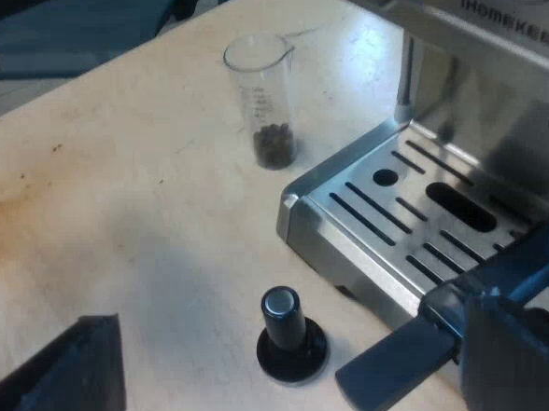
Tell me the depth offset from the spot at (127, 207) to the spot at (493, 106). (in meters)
-0.145m
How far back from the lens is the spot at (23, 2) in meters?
1.382m
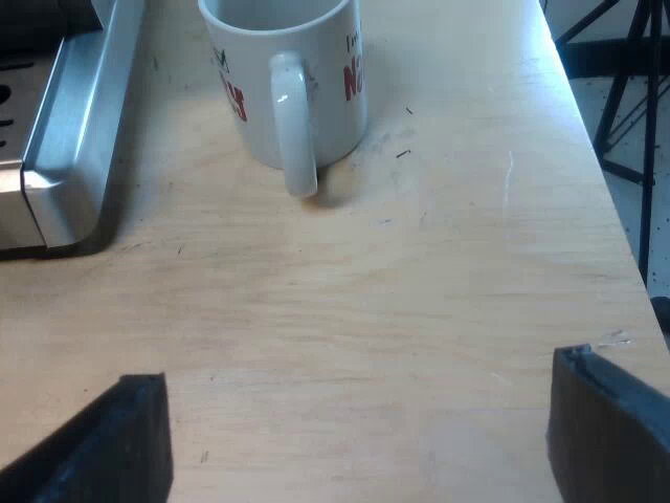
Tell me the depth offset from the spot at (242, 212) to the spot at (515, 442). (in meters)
-0.087m
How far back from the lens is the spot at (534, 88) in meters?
0.401m
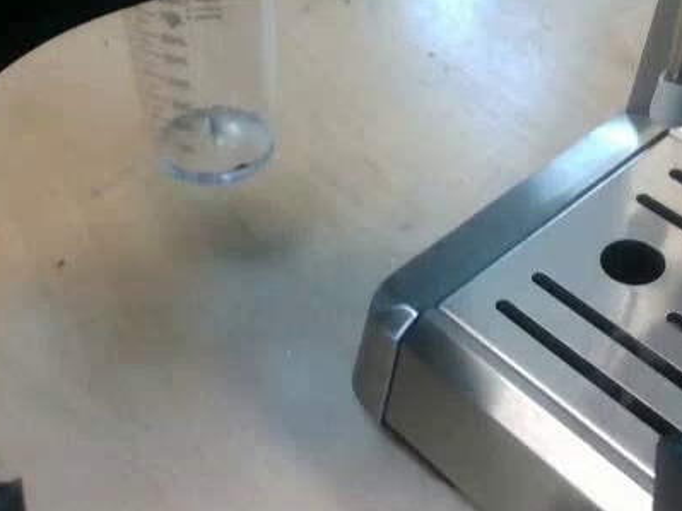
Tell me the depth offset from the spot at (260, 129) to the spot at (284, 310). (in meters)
0.054m
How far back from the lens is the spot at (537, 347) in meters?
0.301m
